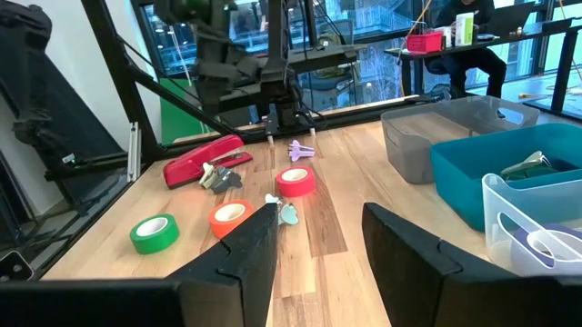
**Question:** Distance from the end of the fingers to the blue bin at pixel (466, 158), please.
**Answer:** 37.9 cm.

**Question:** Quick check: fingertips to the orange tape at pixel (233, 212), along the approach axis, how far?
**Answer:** 27.8 cm.

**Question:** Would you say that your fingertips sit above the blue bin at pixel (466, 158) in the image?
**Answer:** No.

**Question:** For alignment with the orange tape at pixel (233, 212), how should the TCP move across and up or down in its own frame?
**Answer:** 10.4 cm to the left, 16.0 cm down.

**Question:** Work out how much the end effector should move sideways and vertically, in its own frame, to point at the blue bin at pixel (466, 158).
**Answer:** 22.8 cm to the right, 8.1 cm down.

